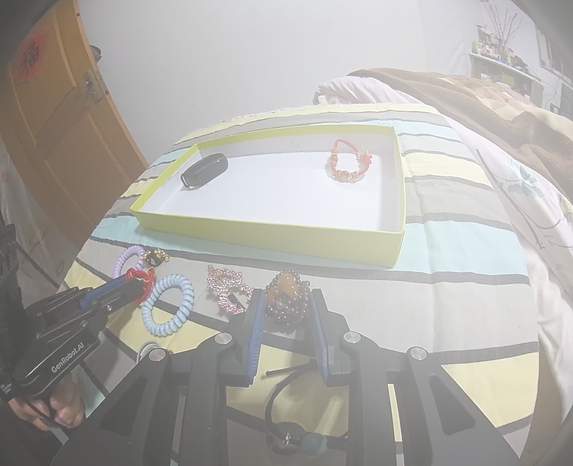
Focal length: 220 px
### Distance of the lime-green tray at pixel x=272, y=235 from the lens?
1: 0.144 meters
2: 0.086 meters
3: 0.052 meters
1

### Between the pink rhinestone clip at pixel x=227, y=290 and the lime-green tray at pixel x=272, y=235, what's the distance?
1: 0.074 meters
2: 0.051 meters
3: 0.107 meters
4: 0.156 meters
2

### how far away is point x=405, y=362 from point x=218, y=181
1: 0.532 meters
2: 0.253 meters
2

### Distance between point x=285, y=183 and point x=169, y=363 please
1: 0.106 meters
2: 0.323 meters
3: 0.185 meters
3

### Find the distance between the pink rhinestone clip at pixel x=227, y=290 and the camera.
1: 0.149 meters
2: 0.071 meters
1

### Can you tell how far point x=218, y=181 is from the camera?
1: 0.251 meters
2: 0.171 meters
1

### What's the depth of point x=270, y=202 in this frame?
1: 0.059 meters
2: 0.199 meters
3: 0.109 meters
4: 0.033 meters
2

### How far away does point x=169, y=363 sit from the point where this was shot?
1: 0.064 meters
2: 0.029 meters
1

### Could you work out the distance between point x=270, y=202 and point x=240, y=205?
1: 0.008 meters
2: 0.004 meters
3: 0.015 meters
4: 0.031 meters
4

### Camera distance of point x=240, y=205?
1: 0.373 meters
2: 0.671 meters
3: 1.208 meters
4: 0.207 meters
4

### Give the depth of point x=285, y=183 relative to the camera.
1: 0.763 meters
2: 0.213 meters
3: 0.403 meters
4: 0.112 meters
2

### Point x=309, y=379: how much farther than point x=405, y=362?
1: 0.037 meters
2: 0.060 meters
1

